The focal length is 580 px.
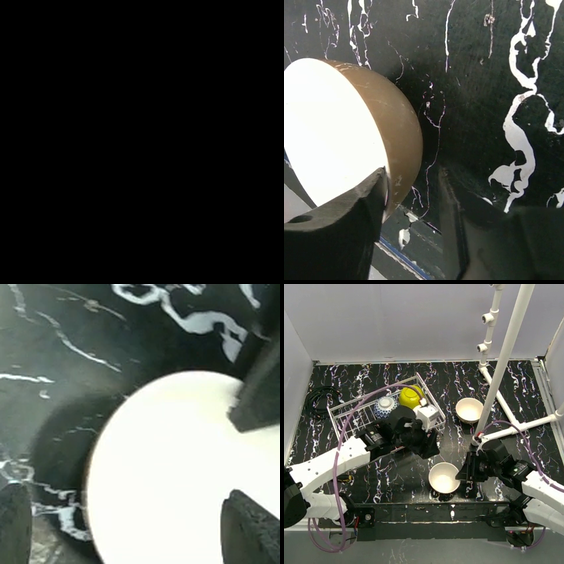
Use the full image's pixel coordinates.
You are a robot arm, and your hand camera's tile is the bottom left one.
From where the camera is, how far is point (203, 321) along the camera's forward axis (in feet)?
1.121

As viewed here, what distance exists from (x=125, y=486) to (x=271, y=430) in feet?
0.259

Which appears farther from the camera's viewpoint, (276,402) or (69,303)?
(69,303)

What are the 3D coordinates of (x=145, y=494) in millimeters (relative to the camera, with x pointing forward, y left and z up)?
(276, -3, -34)

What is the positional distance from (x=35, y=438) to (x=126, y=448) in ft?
0.204

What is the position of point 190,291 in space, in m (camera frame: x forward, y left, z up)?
(0.340, -0.030, 0.078)

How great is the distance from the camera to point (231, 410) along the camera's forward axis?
0.280 m

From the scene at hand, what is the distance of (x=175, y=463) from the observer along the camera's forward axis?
28.5 cm

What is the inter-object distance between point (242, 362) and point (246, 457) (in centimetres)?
5.6

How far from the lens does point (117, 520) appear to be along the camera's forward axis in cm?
26.2

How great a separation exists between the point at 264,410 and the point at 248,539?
0.532ft

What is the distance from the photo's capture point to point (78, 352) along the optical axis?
1.030ft

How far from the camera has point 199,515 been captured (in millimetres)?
289

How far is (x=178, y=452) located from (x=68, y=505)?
0.226ft

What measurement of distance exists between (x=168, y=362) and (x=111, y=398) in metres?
0.040

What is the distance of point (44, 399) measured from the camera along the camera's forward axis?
307 mm

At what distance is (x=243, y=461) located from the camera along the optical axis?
294 millimetres

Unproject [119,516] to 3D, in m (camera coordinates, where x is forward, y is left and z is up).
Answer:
(0.263, 0.009, -0.043)

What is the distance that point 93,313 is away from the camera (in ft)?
1.043
